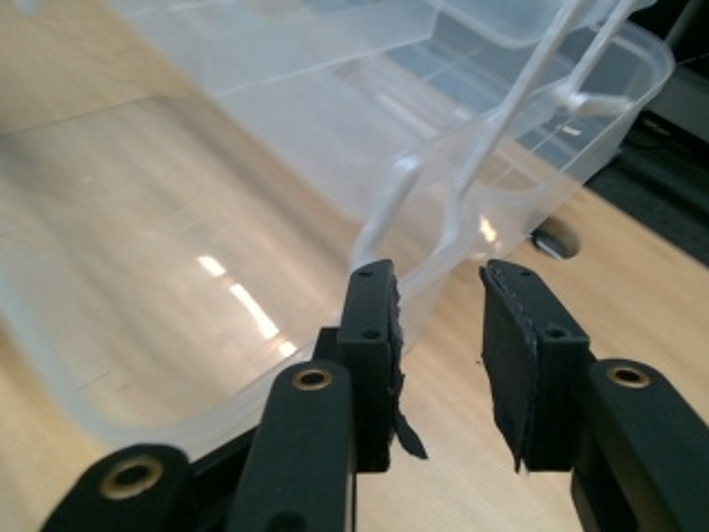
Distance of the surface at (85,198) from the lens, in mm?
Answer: From the viewpoint of this photo, the surface at (85,198) is 335 mm away.
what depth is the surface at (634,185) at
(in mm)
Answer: The distance between the lens and the surface at (634,185) is 1554 mm.
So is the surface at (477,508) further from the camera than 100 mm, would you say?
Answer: Yes.
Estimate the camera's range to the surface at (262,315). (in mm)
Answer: The z-distance from the camera to the surface at (262,315) is 293 mm.
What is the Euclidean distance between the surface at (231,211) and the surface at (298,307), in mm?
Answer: Straight-line distance, the surface at (231,211) to the surface at (298,307): 92 mm.
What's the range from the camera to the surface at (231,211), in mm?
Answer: The photo places the surface at (231,211) at a depth of 343 mm.
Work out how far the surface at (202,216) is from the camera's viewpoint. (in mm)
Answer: Seen from the camera, the surface at (202,216) lies at a depth of 337 mm.
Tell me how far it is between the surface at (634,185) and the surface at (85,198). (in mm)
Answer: The Euclidean distance from the surface at (634,185) to the surface at (85,198) measures 1680 mm.
